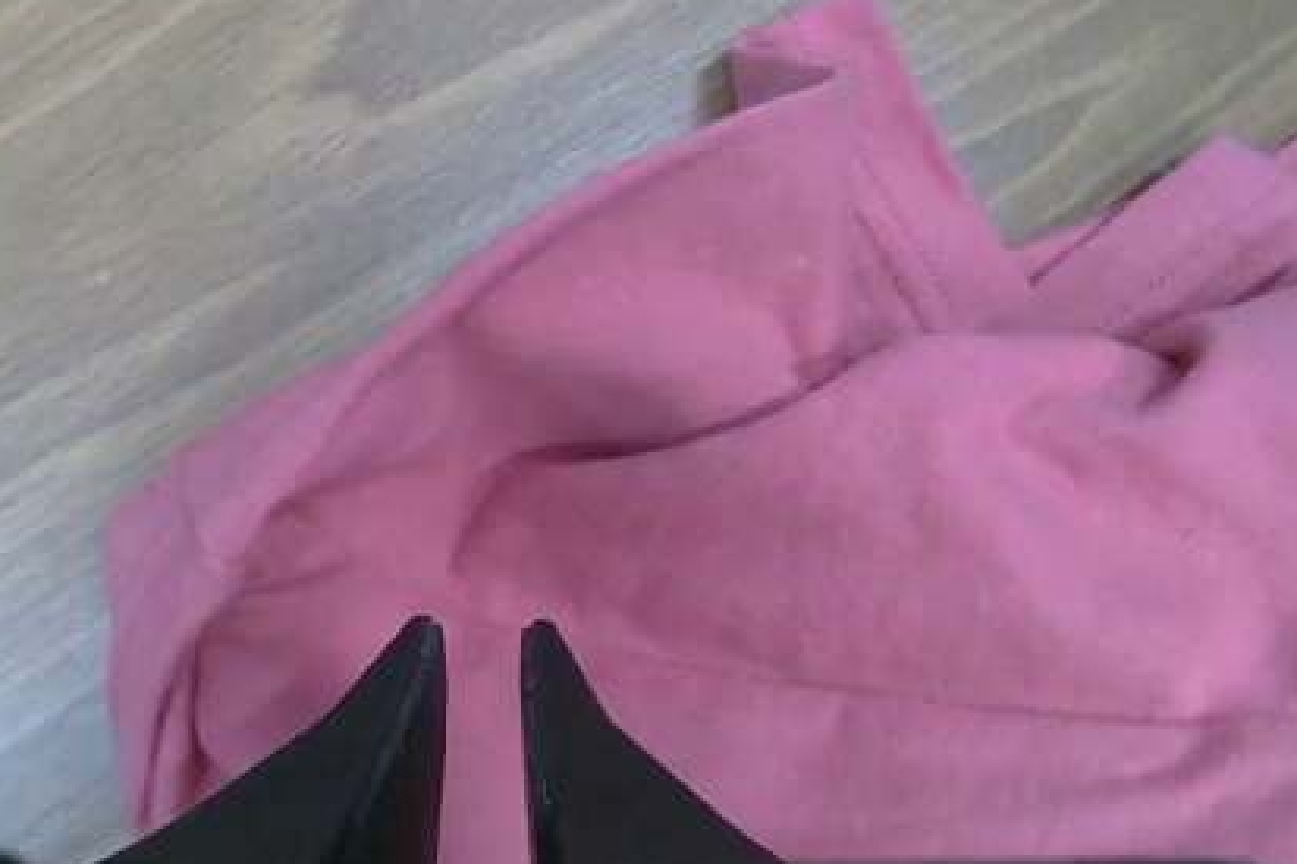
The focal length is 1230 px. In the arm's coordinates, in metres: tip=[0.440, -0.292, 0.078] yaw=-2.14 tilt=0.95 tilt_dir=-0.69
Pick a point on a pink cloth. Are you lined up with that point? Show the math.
Pink cloth: pixel (1103, 541)
Going straight down, the gripper lands at: (434, 628)
Gap right in the picture ≈ 0.091 m
Gap up in the picture ≈ 0.013 m
Picture right, in the arm's axes = (cos(yaw), sin(yaw)) = (cos(-2.14), sin(-2.14)) = (-0.539, -0.842)
Picture up, in the arm's axes = (-sin(yaw), cos(yaw)) = (0.842, -0.539)
Move = gap right × picture right + gap up × picture up = 0.091 × (-0.539, -0.842) + 0.013 × (0.842, -0.539) = (-0.038, -0.084) m
Goal = tip + move = (0.440, -0.292) + (-0.038, -0.084) = (0.402, -0.376) m
Distance to move = √((-0.038)² + (-0.084)²) = 0.092 m
Lined up (within 0.02 m)? 0.092 ≥ 0.02, so no
